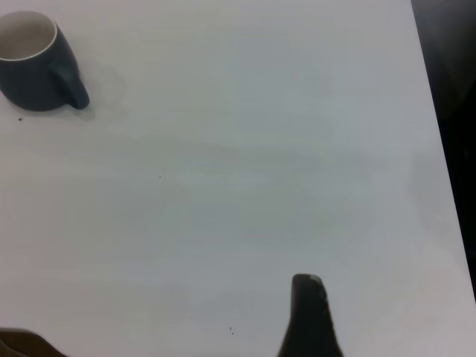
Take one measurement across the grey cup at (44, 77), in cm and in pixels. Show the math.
Physical span: about 11.1 cm
Edge pixels: (44, 15), (44, 111)
Apparent span = 111 - 15 = 96 px
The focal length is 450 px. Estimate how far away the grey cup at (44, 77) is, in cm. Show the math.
Distance from the camera = focal length * physical span / apparent span = 450 * 11.1 / 96 = 52.0 cm
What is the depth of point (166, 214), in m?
0.51
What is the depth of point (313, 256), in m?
0.49
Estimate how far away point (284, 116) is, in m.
0.58
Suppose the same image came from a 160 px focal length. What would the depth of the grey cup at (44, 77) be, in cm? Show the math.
Distance from the camera = focal length * physical span / apparent span = 160 * 11.1 / 96 = 18.5 cm
